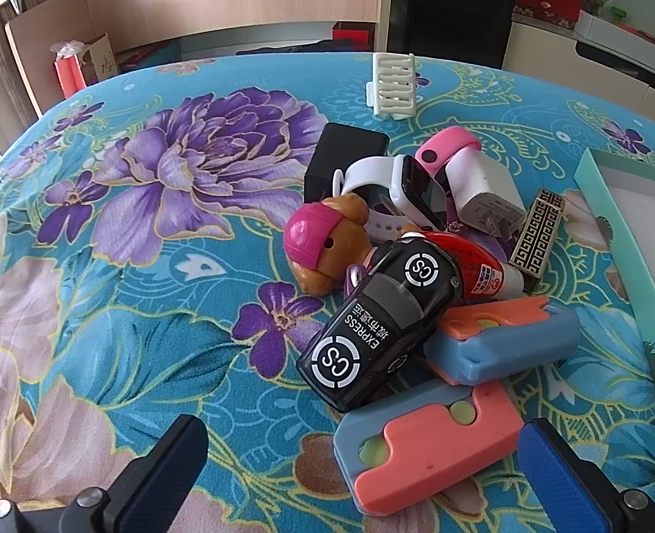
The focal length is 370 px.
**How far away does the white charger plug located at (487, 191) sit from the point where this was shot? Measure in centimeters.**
~18.5 cm

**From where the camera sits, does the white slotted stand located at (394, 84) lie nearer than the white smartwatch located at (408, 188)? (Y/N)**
N

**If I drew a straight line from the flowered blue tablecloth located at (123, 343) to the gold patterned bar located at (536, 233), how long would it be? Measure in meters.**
~0.231 m

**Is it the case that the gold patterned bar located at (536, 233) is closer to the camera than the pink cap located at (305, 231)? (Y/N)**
N

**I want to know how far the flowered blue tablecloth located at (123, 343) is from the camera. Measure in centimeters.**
~16.5 cm

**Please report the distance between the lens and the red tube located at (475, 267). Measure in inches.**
~6.0 in

